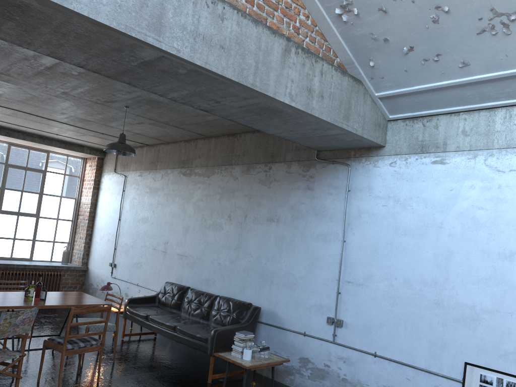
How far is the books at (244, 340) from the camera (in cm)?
607.9
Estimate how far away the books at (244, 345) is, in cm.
607.8
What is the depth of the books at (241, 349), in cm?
607.1
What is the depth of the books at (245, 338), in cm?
609.5
